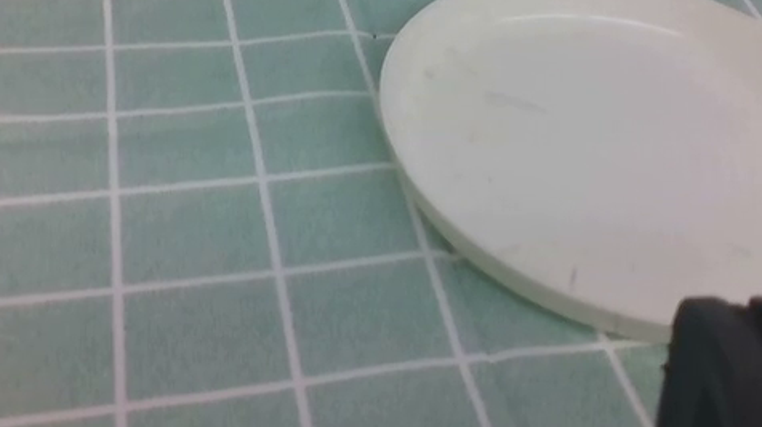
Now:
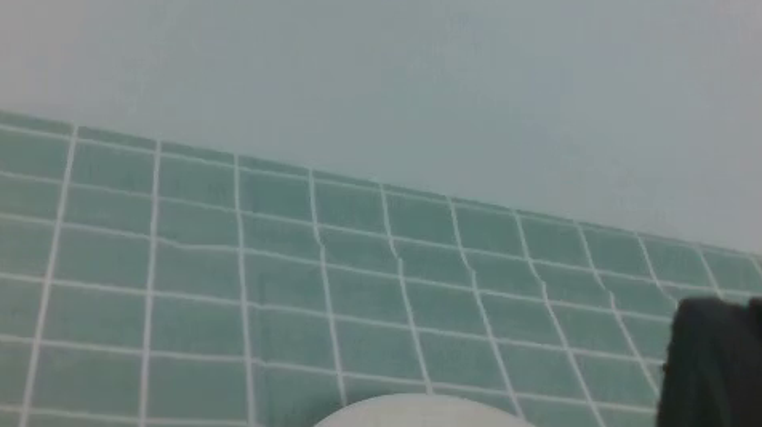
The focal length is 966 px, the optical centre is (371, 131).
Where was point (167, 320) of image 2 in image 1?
out of view
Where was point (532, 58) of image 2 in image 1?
out of view
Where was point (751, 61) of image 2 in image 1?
out of view
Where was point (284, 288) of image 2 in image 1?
out of view
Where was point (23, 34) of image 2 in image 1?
out of view
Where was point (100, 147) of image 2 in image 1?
out of view
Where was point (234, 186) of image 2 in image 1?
out of view
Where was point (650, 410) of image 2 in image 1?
out of view
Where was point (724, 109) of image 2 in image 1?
out of view
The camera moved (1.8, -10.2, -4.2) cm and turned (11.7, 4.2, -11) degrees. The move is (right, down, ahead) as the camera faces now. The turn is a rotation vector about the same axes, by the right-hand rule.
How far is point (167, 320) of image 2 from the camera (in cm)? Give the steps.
Same point in image 1: out of view, so can't triangulate
Depth by eye ≈ 50.8 cm
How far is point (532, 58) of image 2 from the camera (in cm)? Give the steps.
Same point in image 1: out of view, so can't triangulate
Depth by eye ≈ 62.6 cm
